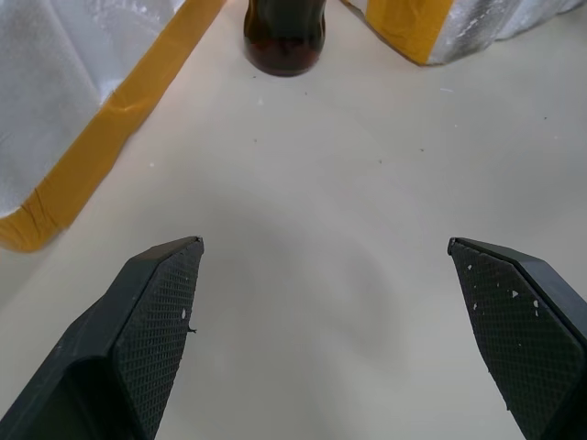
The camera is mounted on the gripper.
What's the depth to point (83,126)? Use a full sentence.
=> The image puts point (83,126) at a depth of 17.7 cm.
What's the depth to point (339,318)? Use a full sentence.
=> The image puts point (339,318) at a depth of 16.4 cm.
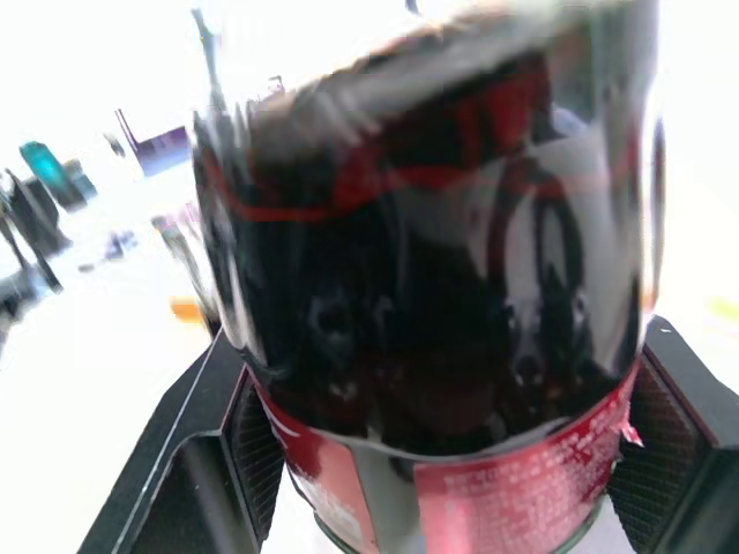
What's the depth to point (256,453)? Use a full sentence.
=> The image puts point (256,453) at a depth of 6.6 cm.
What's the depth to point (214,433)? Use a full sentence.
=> The image puts point (214,433) at a depth of 5.8 cm.
